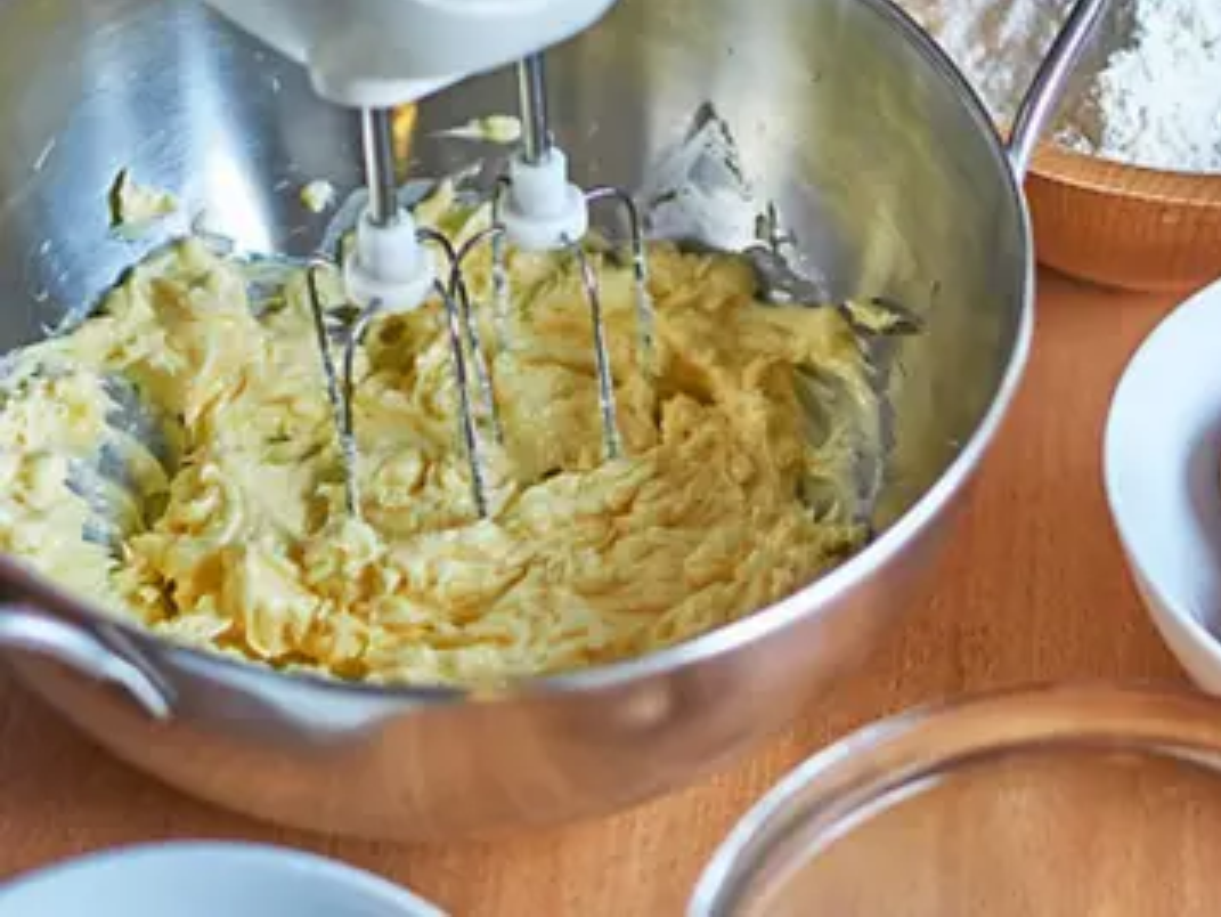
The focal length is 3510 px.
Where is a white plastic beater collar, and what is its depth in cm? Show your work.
Position in the image: (388, 265)
Edge pixels: (367, 210), (408, 309)
Size in the image = sqrt((408 - 367)^2 + (309 - 210)^2) = 107 px
True size: about 2.1 cm
Depth = focal length * true size / size in the image = 3510 * 2.1 / 107 = 68.9 cm
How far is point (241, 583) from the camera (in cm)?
73.2
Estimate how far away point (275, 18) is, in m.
0.631
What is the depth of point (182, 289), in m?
0.803
